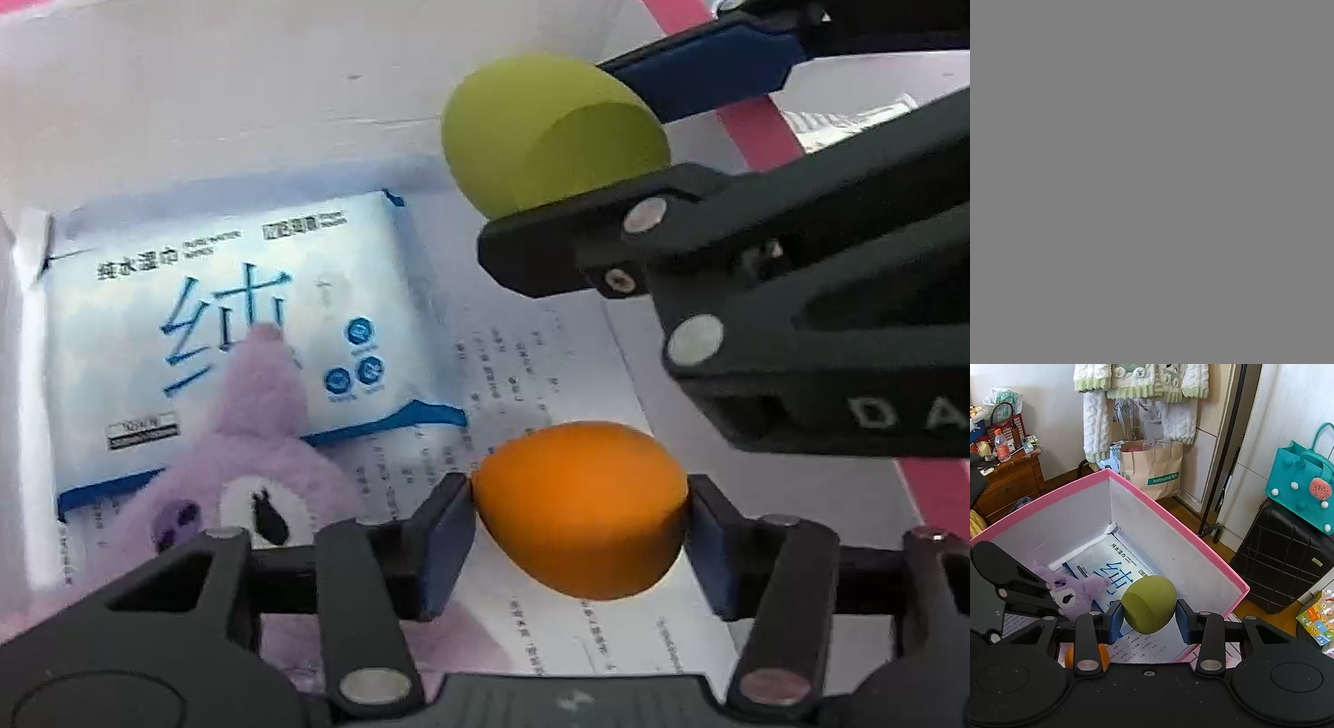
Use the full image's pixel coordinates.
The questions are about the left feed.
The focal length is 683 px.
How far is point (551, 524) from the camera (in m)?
0.13
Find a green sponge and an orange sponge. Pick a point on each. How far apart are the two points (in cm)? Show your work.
Green sponge: pixel (554, 133), depth ≈ 11.8 cm
Orange sponge: pixel (584, 520), depth ≈ 13.0 cm
Difference in the image plane ≈ 7.3 cm
Depth difference = 13.0 − 11.8 = 1.2 cm
Total distance = √(difference in the image plane² + depth difference²) = √(7.3² + 1.2²) = 7.4 cm
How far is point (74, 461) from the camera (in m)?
0.15
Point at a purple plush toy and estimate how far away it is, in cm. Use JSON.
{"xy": [259, 471], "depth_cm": 14.3}
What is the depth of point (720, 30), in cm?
12.6
